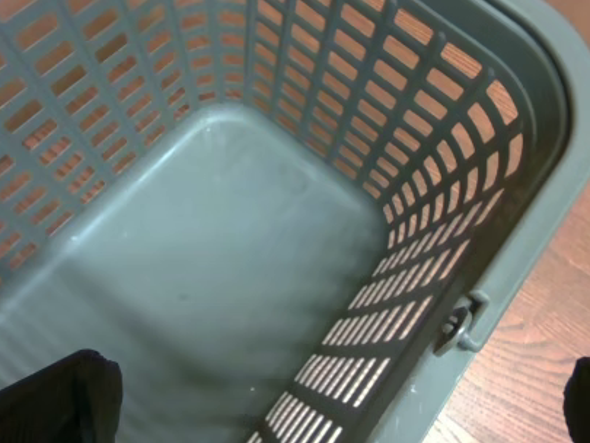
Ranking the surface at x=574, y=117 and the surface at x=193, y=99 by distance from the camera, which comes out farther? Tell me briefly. the surface at x=193, y=99
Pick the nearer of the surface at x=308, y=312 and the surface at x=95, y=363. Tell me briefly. Going with the surface at x=95, y=363.
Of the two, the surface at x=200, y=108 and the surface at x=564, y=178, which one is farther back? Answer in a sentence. The surface at x=200, y=108 is deeper.
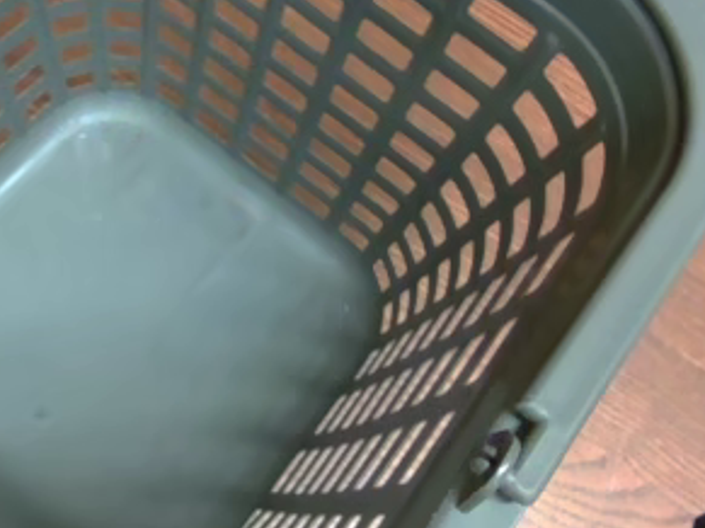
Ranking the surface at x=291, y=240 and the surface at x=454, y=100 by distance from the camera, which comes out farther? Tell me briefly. the surface at x=291, y=240
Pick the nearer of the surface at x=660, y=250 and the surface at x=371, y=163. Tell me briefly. Going with the surface at x=660, y=250.
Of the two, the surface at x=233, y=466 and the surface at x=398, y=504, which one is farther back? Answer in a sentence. The surface at x=233, y=466 is deeper.
